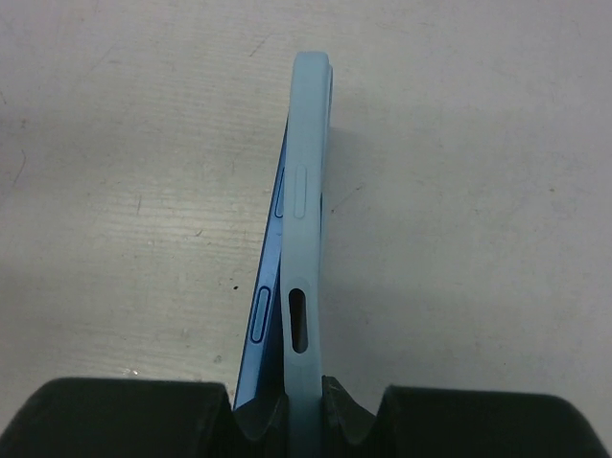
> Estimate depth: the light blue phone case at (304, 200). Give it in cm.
It's about 8.8 centimeters away.
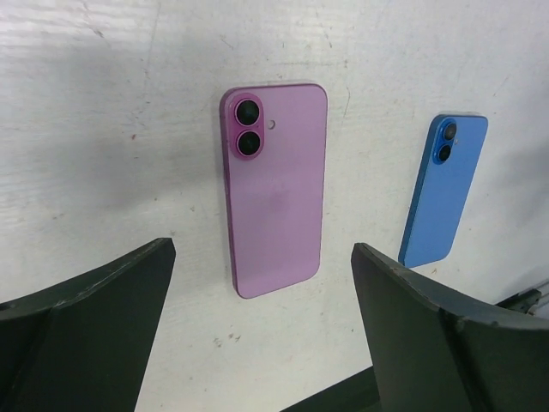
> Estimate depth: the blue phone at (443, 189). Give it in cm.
It's about 30.7 centimeters away.
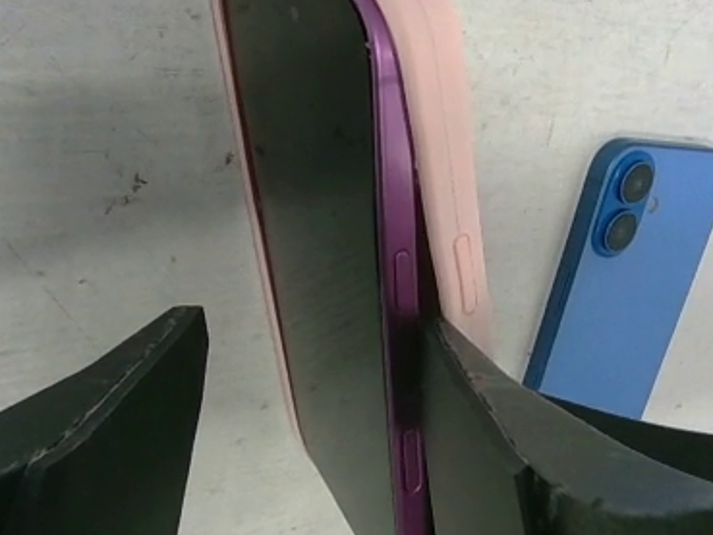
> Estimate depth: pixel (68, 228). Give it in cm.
It's about 17.8 centimeters away.
